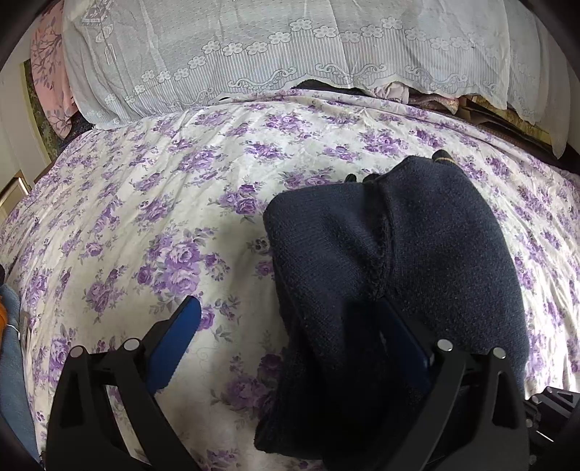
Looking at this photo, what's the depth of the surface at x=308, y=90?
39.6 cm.
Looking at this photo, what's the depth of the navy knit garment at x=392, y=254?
11.0 cm.
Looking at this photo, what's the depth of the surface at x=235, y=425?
9.1 cm.
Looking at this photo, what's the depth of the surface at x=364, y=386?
7.9 cm.
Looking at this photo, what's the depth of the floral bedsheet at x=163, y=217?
19.3 cm.
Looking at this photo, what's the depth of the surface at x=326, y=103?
37.1 cm.
